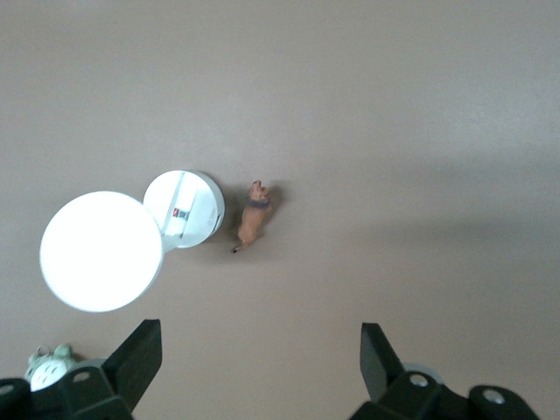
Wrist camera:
> distance from the point at column 255, row 219 to the surface at column 472, row 47?
37.5 cm
> Give me the range from the camera to the surface at column 472, row 17.
45.0 cm
> the depth at the point at column 255, row 219?
47.3 cm
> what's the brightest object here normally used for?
it looks like a small lamp, so it's for giving light.
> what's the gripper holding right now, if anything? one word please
nothing
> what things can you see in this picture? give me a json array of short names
["white lamp with a round glowing head", "small brown animal figurine", "pale green and white figure with a face", "black gripper fingers"]
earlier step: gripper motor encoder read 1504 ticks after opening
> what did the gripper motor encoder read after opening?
1504 ticks
